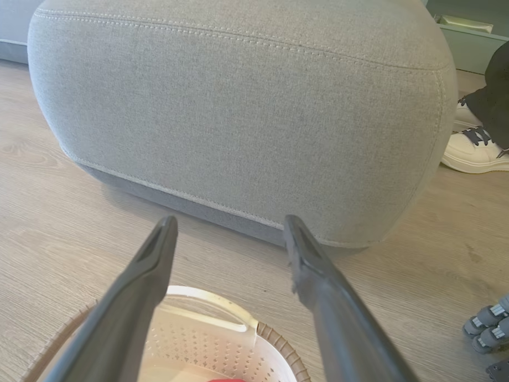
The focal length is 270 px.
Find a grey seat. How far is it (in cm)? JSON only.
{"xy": [240, 122], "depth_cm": 29.6}
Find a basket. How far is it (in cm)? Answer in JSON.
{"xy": [218, 302], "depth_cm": 23.9}
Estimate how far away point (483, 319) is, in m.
0.312
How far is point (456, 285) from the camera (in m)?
0.457
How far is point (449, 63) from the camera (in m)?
0.264
